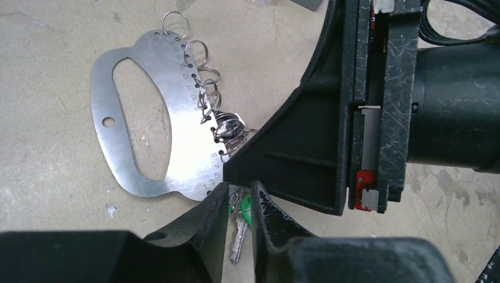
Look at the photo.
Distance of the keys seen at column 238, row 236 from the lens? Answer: around 0.184 m
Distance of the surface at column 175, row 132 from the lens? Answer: around 0.191 m
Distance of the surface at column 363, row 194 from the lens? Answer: around 0.110 m
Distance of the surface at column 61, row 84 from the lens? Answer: around 0.178 m
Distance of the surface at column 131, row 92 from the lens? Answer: around 0.192 m
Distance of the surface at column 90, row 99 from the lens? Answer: around 0.181 m
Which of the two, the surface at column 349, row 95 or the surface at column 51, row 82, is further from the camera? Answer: the surface at column 51, row 82
